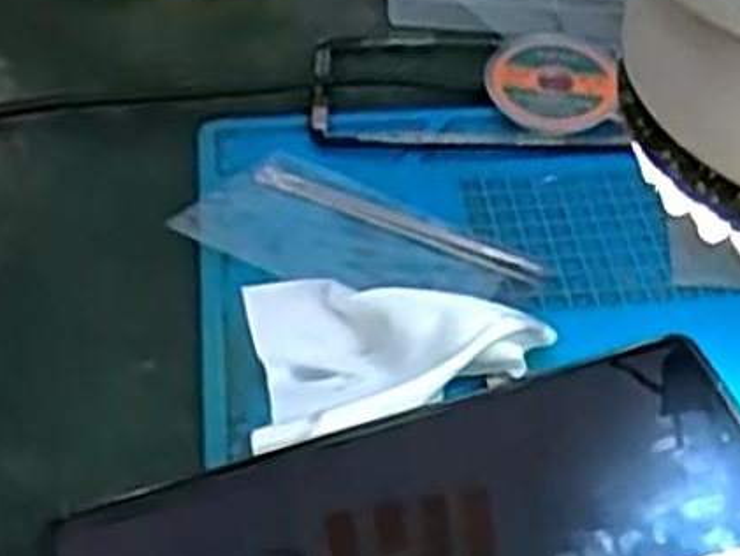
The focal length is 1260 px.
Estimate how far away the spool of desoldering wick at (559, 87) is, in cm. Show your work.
Opposite edges: (484, 87), (618, 87)
True size ≈ 4.5 cm
Size in the image = 618 - 484 = 134 px
Depth = focal length · true size / size in the image = 1260 · 4.5 / 134 = 42.3 cm
